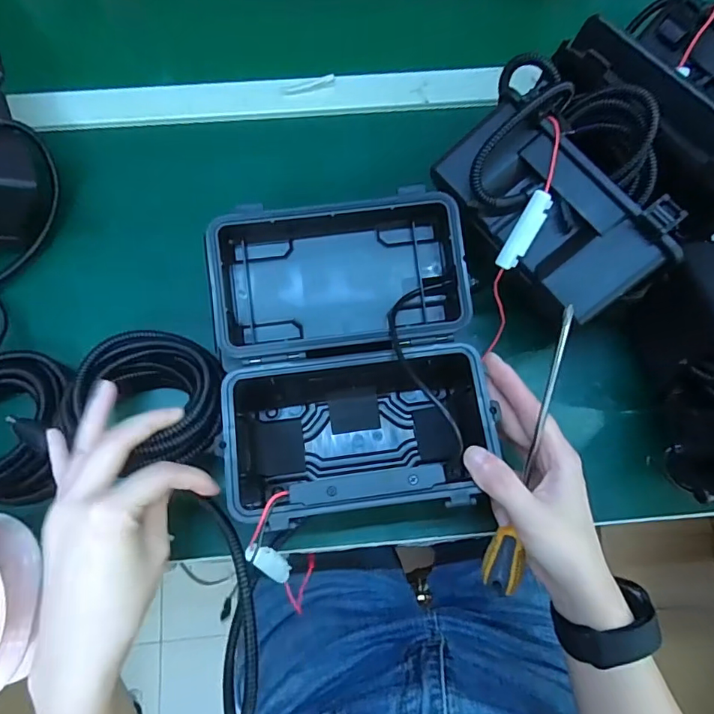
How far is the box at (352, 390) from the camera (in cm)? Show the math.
Edges: (327, 205), (363, 509)
Physical size ≈ 22.7 cm
Apparent size = √((363 - 327)² + (509 - 205)²) = 306 px
Focal length ≈ 490 px
Depth = focal length · physical size / apparent size = 490 · 22.7 / 306 = 36.3 cm
